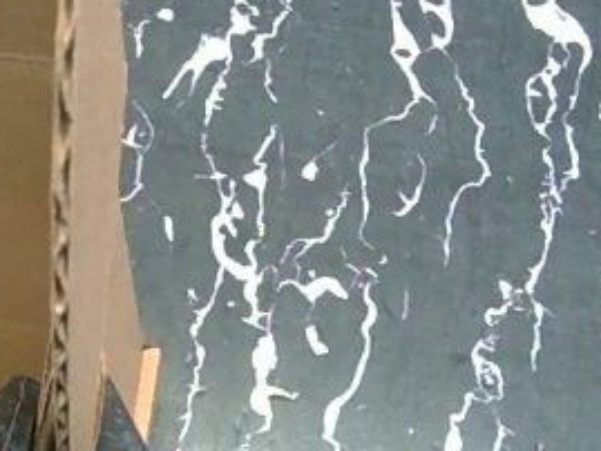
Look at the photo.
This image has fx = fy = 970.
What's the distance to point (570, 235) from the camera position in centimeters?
The distance between the lens and point (570, 235) is 39.0 centimeters.
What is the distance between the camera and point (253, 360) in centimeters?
The depth of point (253, 360) is 35.4 centimeters.
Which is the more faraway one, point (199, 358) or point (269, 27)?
Between point (199, 358) and point (269, 27), the greater distance from the camera belongs to point (269, 27).
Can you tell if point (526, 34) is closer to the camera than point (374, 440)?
nope
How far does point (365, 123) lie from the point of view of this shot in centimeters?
From the lens, point (365, 123) is about 39.7 centimeters away.
